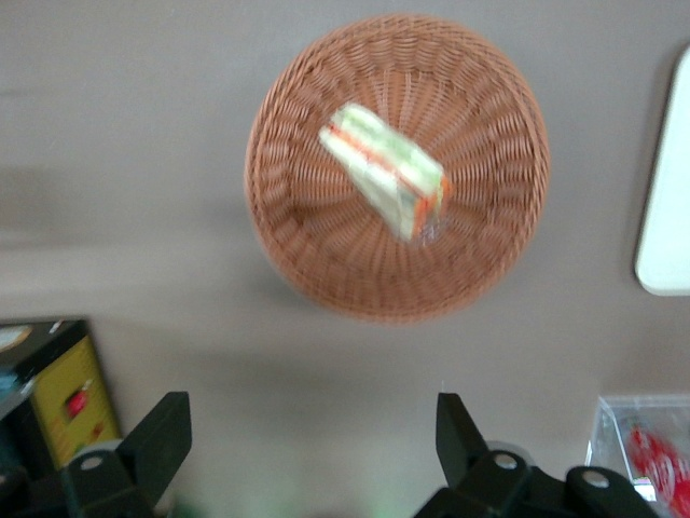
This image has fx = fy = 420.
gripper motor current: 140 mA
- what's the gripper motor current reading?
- The gripper motor current is 140 mA.
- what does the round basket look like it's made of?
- It looks like woven wicker or a similar woven material.
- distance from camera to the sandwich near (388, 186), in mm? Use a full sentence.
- The sandwich near (388, 186) is at a depth of 351 millimeters.
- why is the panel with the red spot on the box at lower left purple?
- It's not purple, it's yellow.
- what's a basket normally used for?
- It's normally used for holding or carrying things like food.
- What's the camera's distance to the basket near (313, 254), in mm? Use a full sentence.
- The z-distance from the camera to the basket near (313, 254) is 465 millimeters.
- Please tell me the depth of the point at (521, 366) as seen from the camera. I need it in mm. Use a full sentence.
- Seen from the camera, the point at (521, 366) lies at a depth of 529 millimeters.
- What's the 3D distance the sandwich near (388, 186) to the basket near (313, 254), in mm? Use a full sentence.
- The distance of the sandwich near (388, 186) from the basket near (313, 254) is about 146 millimeters.
